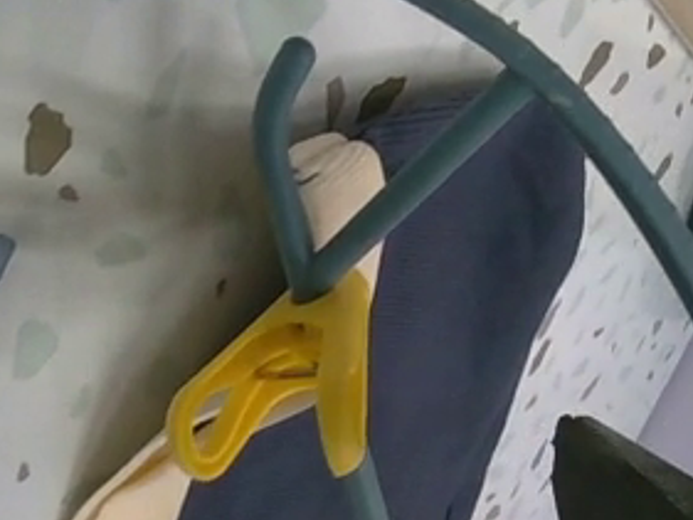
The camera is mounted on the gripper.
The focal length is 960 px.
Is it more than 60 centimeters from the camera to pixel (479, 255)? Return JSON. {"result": false}
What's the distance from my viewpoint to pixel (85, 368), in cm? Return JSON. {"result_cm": 20.9}
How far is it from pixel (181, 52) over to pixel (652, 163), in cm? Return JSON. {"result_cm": 32.6}
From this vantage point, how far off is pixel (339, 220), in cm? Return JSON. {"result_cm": 20.7}
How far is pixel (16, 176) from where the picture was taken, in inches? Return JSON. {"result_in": 6.8}
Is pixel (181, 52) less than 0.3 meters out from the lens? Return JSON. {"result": true}
